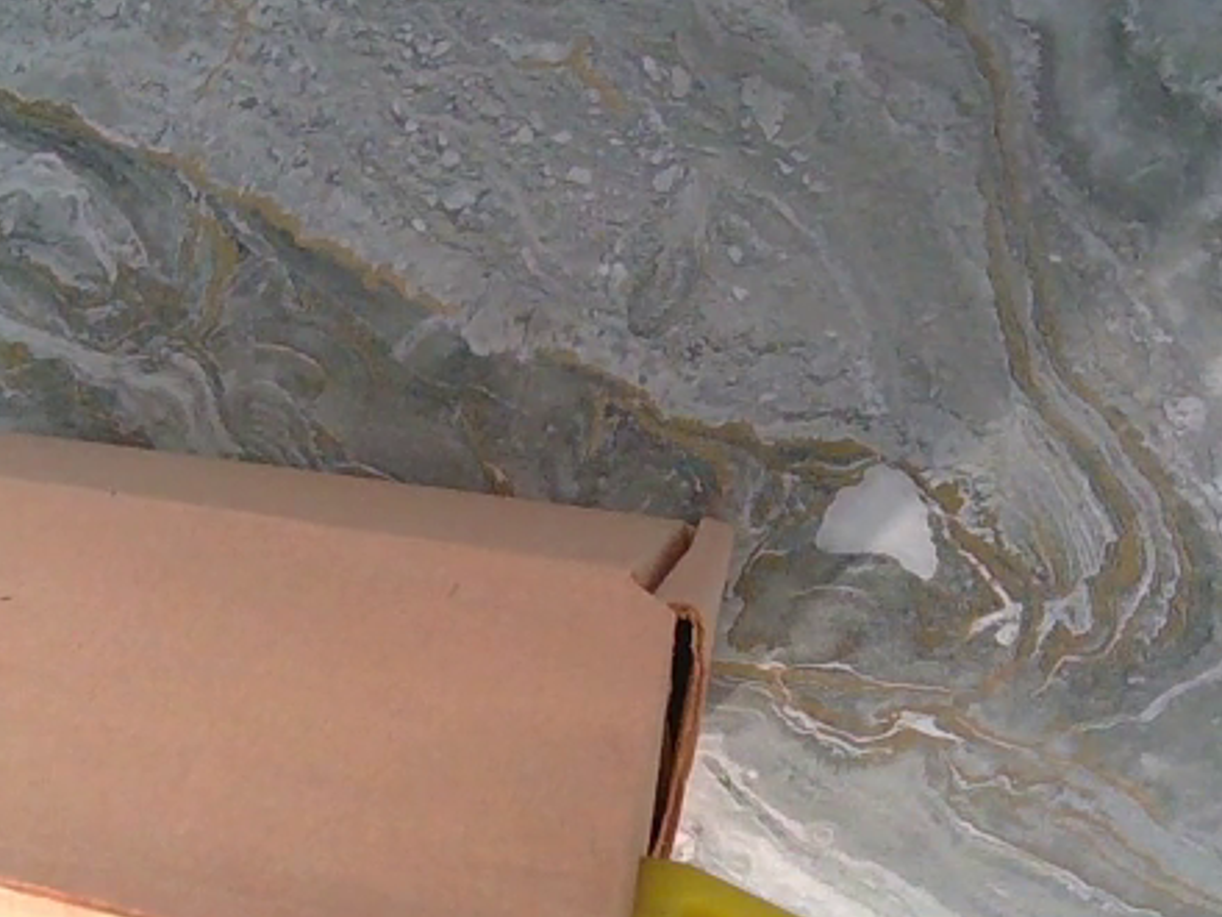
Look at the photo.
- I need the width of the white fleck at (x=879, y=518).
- 1.7 cm.
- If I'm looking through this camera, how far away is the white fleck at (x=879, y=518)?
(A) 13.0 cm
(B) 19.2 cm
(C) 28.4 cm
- B
